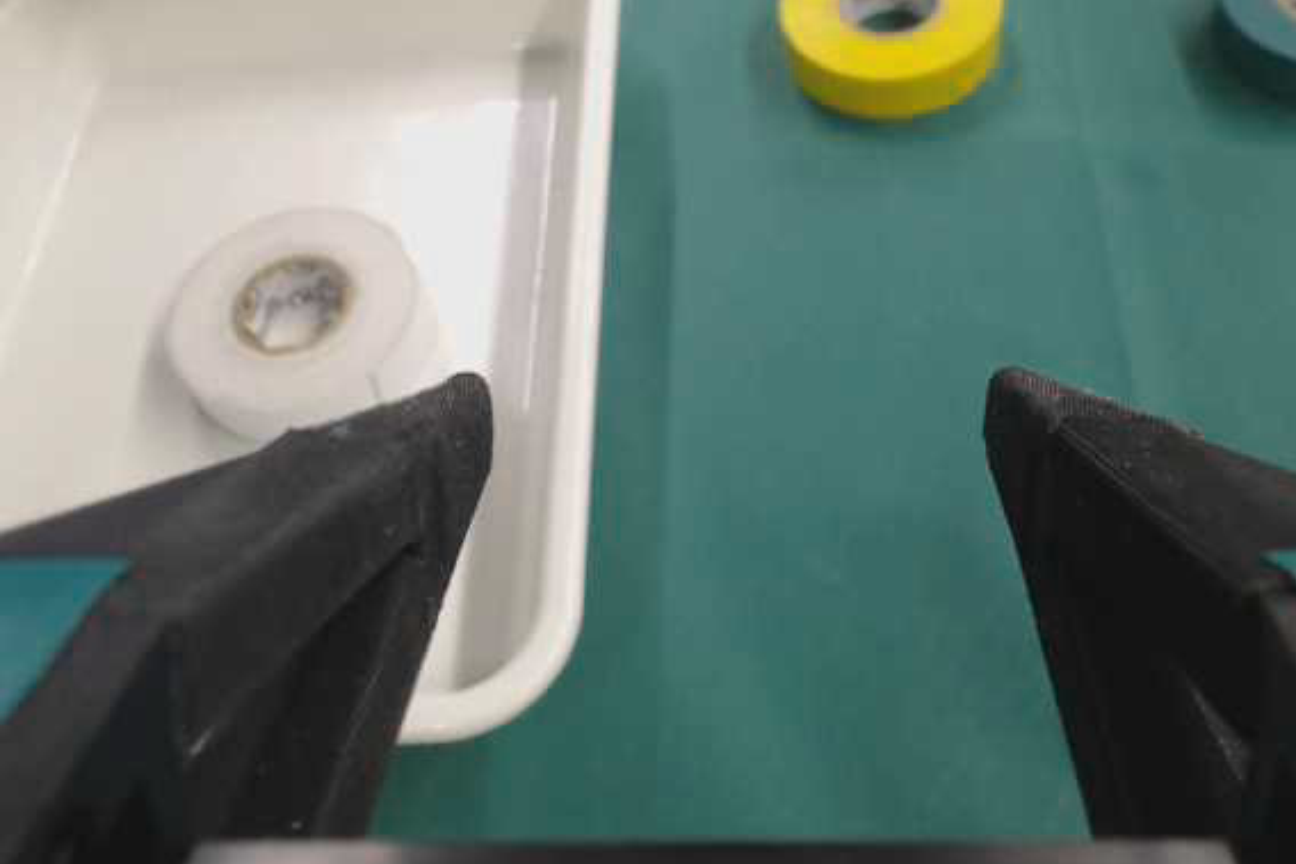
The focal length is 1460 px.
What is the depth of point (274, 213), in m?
0.494
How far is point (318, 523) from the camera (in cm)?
11.7
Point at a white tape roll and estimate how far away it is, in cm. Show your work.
Location: (302, 324)
Endpoints: (172, 362), (415, 278)
Span in the image = sqrt((415 - 172)^2 + (362 - 278)^2) = 257 px
Real span ≈ 7.7 cm
Depth = focal length * real span / span in the image = 1460 * 7.7 / 257 = 43.7 cm
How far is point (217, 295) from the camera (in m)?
0.447
